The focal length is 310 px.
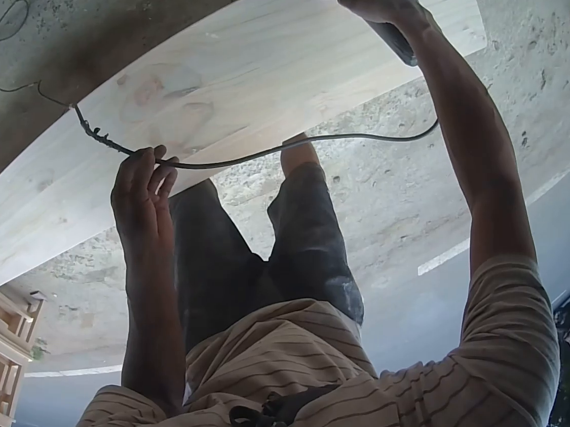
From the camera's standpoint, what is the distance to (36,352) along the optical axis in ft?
6.936

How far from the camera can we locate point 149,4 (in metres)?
0.743

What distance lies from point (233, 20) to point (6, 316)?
2718 mm

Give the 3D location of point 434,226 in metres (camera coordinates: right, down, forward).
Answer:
(0.875, 0.092, 1.664)

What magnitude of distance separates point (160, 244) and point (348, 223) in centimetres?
127.0

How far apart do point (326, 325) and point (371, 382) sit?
0.834 feet

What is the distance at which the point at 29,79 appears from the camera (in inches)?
29.90

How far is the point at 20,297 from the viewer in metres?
1.531

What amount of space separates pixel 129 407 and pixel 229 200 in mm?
1059

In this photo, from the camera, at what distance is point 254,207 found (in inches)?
53.69

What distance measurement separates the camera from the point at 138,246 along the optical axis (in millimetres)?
333

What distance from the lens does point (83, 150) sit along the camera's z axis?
1.914 feet

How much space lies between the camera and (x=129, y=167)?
34.9 cm

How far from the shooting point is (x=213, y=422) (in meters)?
0.224

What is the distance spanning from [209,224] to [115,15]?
29.72 inches

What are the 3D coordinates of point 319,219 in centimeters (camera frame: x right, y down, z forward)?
(7.0, 1.3, 63.2)

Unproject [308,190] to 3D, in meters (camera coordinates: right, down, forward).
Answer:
(0.051, -0.048, 0.676)

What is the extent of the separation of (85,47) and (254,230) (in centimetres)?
105.5
